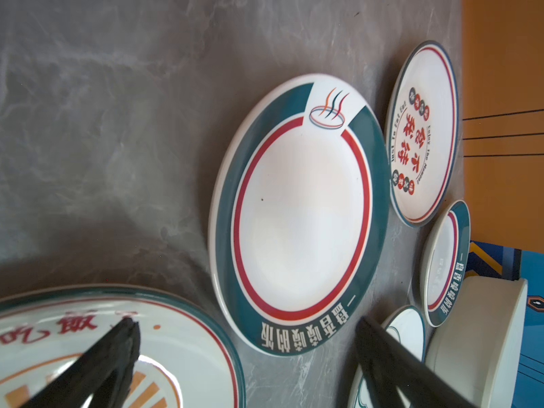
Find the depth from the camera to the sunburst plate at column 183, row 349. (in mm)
128 mm
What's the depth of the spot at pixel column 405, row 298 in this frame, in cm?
37.7 cm
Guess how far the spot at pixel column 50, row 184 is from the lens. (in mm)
92 mm
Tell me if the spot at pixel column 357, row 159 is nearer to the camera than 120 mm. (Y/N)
N
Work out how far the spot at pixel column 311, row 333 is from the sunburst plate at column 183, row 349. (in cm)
11.3 cm
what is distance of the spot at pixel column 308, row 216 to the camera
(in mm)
202 mm
